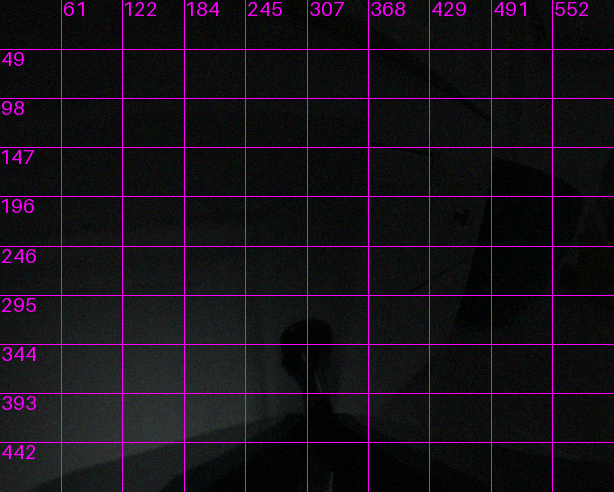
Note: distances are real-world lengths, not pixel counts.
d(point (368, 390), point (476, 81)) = 59.6 cm.
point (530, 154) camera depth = 295.6 cm.
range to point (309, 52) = 21.0 cm.
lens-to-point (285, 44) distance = 19.4 cm.
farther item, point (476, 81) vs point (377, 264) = Point (476, 81).
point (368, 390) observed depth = 45.0 cm.
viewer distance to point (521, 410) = 63.3 cm.
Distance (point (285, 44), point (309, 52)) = 2.4 cm.
